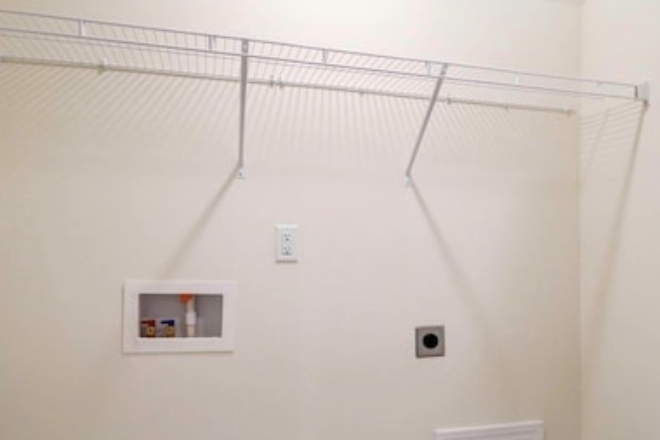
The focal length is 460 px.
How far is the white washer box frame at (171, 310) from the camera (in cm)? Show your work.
Endpoints: (122, 317), (235, 318)
True size ≈ 36.6 cm
Apparent size = √((235 − 122)² + (318 − 317)²) = 113 px
Distance from the camera = focal length × true size / apparent size = 460 × 36.6 / 113 = 149.0 cm
